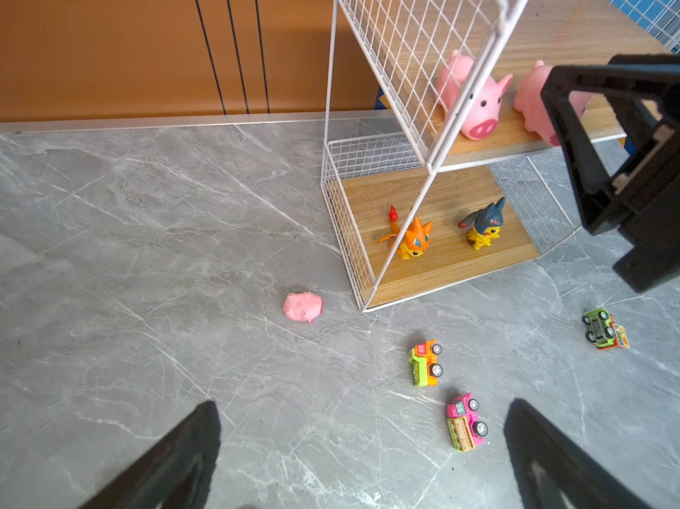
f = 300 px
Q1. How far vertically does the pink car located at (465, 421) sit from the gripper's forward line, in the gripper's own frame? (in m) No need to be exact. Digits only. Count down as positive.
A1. +0.21

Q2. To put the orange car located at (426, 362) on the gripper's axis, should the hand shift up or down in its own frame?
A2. down

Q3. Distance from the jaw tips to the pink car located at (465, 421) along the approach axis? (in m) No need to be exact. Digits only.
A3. 0.14

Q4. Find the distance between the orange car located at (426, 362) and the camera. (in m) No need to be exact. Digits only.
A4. 0.34

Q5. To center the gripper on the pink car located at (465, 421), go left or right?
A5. right

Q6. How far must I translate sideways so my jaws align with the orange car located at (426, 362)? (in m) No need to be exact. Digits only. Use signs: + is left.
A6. -0.07

